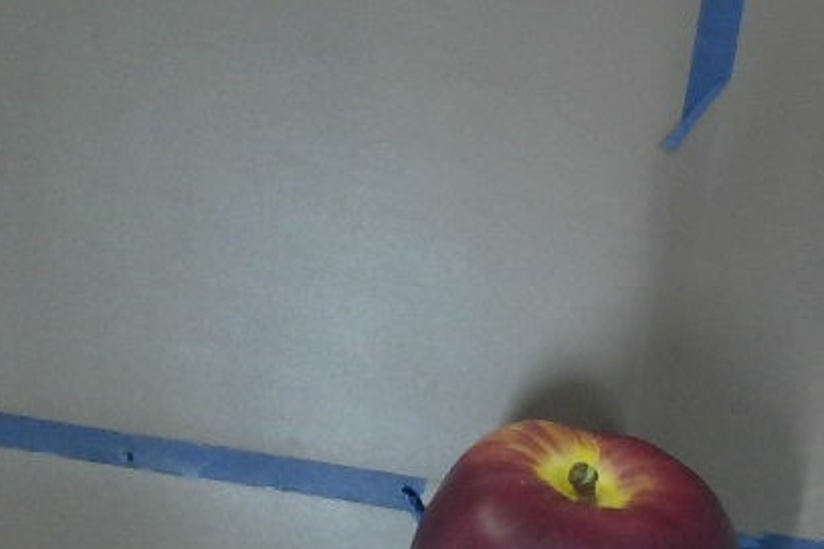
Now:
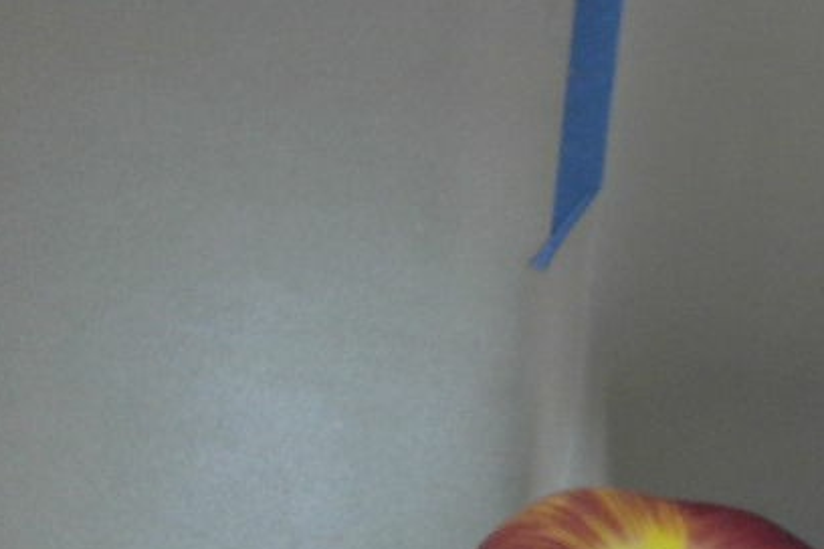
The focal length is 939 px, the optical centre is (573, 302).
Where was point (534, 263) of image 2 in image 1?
[664, 145]
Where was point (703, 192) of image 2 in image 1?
[820, 87]
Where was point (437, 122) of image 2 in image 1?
[586, 11]
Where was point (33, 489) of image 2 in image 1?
[204, 326]
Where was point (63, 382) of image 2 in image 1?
[237, 232]
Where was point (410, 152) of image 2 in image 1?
[561, 38]
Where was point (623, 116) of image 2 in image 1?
[753, 14]
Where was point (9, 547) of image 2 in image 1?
[179, 378]
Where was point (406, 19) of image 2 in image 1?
out of view
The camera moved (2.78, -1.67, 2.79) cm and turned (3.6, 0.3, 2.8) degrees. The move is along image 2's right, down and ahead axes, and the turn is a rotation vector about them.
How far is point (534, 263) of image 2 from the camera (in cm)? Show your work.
In image 1: (664, 145)
Lens distortion: small
Corrected for the turn = (664, 145) rotated by (-3.6, -0.3, -2.8) degrees = (652, 201)
Shift in x = 652 - 534 = 118 px
Pixels from centre = 652 - 573 = 79 px
Depth = (focal length * move right - pixels from centre * move ahead) / shift = (939 * 2.78 - 79 * 2.79) / 118 = (2610.42 - 220.41) / 118 = 2390.01 / 118 = 20.3 cm
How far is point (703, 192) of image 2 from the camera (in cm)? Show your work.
In image 1: (820, 87)
Lens distortion: small
Corrected for the turn = (820, 87) rotated by (-3.6, -0.3, -2.8) degrees = (802, 137)
Shift in x = 802 - 703 = 99 px
Pixels from centre = 802 - 573 = 229 px
Depth = (focal length * move right - pixels from centre * move ahead) / shift = (939 * 2.78 - 229 * 2.79) / 99 = (2610.42 - 638.91) / 99 = 1971.51 / 99 = 19.9 cm
